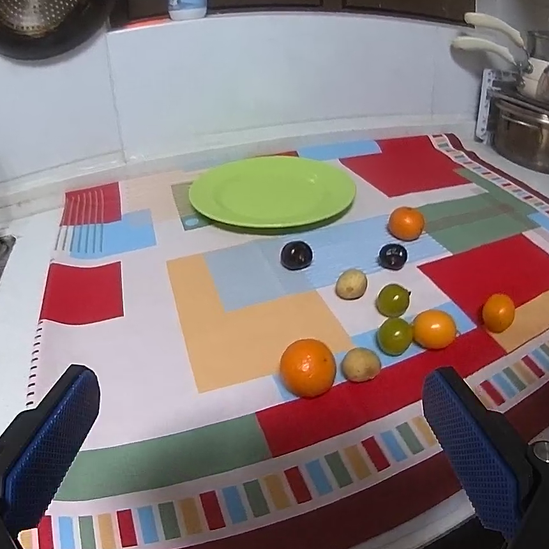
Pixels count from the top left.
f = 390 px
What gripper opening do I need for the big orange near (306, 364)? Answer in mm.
38
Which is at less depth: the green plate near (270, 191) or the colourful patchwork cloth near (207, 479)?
colourful patchwork cloth
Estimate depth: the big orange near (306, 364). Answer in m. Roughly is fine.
0.25
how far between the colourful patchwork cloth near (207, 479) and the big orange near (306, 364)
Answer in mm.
98
